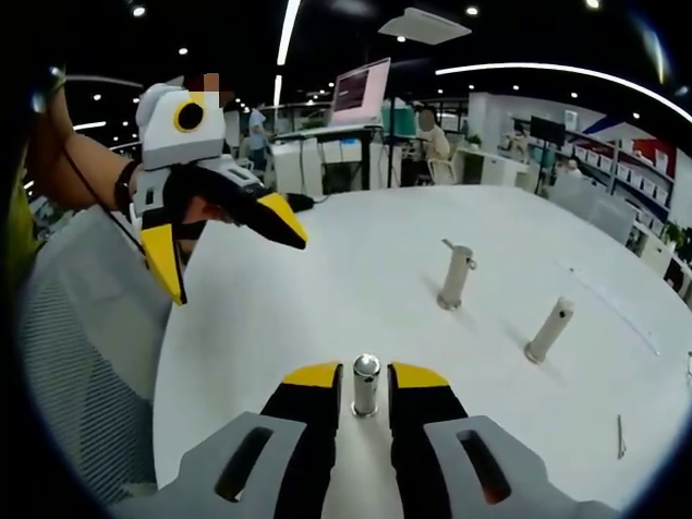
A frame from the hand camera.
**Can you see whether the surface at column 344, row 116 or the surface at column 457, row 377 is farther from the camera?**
The surface at column 344, row 116.

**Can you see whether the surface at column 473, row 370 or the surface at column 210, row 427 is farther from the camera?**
The surface at column 473, row 370.

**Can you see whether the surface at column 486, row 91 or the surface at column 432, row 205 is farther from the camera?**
The surface at column 486, row 91.

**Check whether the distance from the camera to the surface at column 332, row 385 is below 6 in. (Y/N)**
Y.

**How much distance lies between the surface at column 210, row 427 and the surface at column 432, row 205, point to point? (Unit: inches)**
21.2 in.

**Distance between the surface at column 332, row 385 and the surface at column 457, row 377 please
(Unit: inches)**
4.7 in.

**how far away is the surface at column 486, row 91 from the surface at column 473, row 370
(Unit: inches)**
248.7 in.

